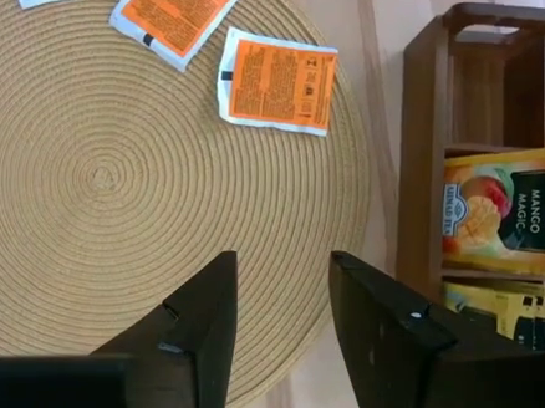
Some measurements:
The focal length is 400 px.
Query: After releasing the white packet at (275, 80), which way in the camera image should the wrist move to get to the orange-edged tea packet at (502, 217), right or left?
Result: right
Query: After a 90-degree counterclockwise rotation of the image, is the orange-edged tea packet at (502, 217) positioned above or below the white packet at (275, 80)?
Result: above
